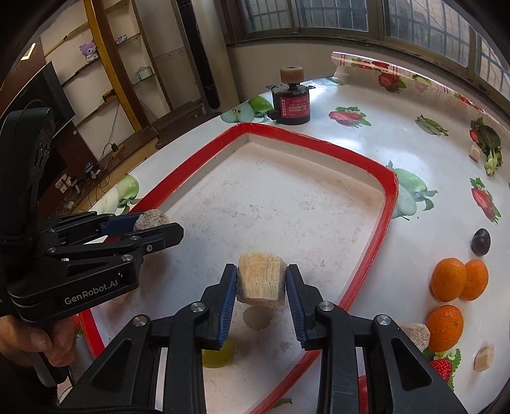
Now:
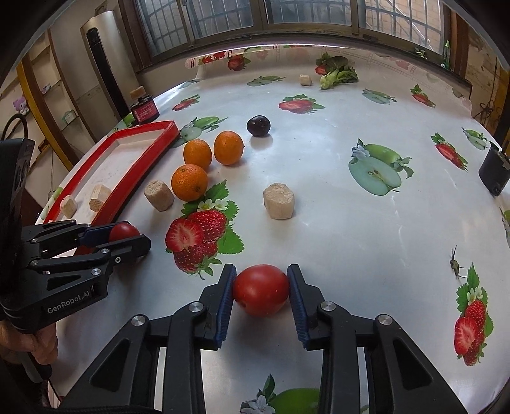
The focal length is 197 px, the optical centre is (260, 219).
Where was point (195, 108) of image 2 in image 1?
[372, 136]
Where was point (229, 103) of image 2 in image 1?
[420, 155]
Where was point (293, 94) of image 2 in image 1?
[473, 175]
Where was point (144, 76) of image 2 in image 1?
[235, 51]
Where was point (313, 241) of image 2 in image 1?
out of view
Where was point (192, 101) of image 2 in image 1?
[357, 117]
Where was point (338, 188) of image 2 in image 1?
out of view
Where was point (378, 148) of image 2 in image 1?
out of view
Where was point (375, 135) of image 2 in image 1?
out of view
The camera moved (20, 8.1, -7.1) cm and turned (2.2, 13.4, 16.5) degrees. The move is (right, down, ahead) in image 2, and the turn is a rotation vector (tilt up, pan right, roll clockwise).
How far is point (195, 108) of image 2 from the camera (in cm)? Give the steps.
In image 1: (372, 136)
Lens distortion: too large to triangulate
Estimated depth ~ 33.5 cm
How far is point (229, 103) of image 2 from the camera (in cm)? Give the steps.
In image 1: (420, 155)
Lens distortion: too large to triangulate
Estimated depth ~ 31.8 cm
